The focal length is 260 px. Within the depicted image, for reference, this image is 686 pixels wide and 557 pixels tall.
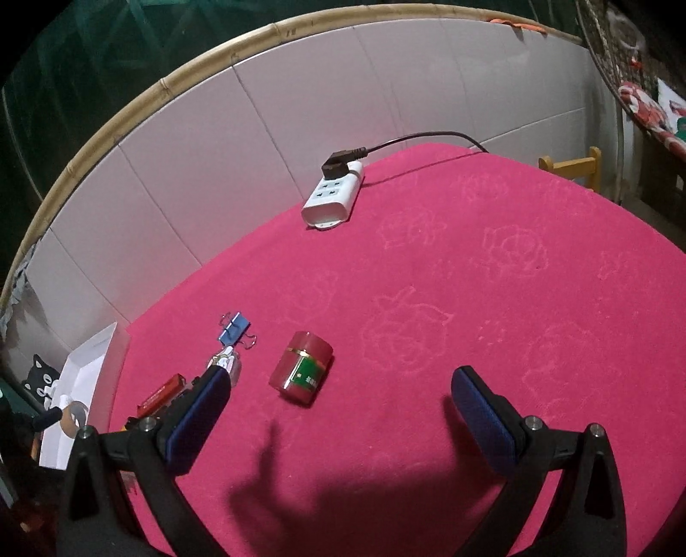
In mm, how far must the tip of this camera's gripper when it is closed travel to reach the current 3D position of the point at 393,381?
36

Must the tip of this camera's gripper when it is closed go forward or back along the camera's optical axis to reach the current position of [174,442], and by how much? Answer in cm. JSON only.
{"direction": "back", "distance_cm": 7.2}

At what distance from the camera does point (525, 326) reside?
0.407 ft

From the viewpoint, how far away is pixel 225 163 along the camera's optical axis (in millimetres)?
315

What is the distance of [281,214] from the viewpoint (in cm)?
38.8

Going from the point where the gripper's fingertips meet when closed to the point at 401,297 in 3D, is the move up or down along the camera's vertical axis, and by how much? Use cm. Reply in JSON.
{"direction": "up", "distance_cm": 3.1}

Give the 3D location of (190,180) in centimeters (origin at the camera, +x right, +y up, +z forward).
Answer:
(-21.3, 15.4, 30.7)

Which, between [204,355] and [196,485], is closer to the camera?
[196,485]

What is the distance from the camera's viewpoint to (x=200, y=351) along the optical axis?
0.238 m

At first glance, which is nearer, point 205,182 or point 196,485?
point 196,485

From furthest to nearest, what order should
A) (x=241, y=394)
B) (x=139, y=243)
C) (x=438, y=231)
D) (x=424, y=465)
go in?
(x=139, y=243), (x=438, y=231), (x=241, y=394), (x=424, y=465)

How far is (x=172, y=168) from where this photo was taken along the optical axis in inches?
11.29

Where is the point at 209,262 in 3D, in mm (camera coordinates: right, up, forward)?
(-205, 42, 377)

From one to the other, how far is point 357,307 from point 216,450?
0.504ft

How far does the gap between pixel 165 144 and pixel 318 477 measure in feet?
1.337

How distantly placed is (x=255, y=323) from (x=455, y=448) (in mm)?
193

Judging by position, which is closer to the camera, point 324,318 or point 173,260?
point 324,318

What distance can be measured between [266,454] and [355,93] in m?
0.448

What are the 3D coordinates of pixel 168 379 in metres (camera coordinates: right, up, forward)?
(-0.185, -0.098, 0.228)

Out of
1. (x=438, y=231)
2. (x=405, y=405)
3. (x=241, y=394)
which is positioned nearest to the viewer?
(x=405, y=405)

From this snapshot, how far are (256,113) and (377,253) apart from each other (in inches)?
10.54

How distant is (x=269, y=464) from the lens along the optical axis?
0.132 metres

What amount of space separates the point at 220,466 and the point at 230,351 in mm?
96

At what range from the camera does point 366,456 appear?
0.117 m

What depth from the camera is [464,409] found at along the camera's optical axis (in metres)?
0.092

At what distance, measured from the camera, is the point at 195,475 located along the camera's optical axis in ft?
0.458

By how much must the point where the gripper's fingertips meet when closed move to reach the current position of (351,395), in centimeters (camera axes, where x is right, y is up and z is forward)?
(0.6, -2.7, 1.8)
